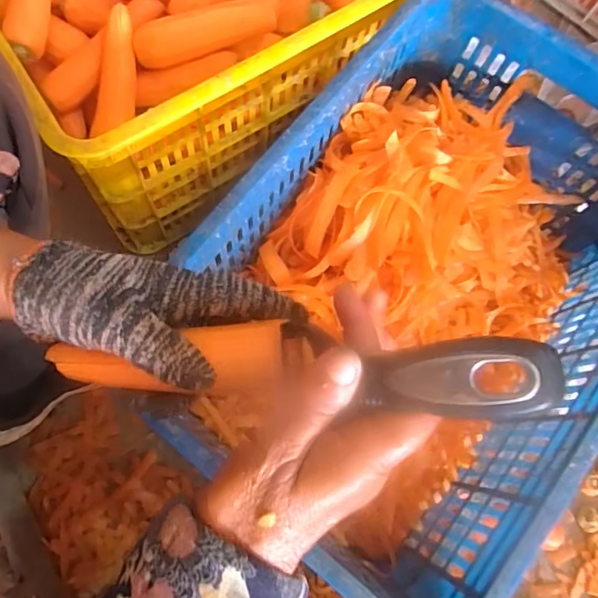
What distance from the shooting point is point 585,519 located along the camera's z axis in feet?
2.13

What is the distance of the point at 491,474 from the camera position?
1.608ft

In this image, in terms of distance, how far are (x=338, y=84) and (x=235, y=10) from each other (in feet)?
0.46

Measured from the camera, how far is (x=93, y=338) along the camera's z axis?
0.817 ft

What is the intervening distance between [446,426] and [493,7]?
1.366 ft

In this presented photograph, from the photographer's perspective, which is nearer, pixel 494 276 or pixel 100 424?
pixel 494 276

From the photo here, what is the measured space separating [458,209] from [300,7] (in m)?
0.28

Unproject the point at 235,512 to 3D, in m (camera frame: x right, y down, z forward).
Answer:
(-0.028, 0.090, 0.220)

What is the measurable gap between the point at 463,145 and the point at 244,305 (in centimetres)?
37.2

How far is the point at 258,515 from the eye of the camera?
0.710 feet

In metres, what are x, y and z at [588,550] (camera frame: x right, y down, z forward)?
(0.338, 0.296, 0.648)

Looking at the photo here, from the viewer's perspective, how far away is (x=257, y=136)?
0.61 metres

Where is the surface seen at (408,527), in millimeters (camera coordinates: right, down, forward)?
(111, 236, 554)

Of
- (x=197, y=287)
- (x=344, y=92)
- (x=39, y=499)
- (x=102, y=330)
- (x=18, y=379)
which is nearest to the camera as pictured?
(x=102, y=330)

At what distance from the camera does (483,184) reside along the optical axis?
0.55 metres

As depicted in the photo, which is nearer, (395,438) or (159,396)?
(395,438)

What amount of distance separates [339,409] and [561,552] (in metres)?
0.57

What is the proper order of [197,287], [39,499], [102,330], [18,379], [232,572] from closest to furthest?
1. [232,572]
2. [102,330]
3. [197,287]
4. [18,379]
5. [39,499]

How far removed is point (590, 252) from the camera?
654mm

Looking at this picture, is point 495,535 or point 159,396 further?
point 495,535

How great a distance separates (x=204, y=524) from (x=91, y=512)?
0.49 meters

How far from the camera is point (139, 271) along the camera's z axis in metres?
0.27

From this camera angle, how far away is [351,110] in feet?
1.73
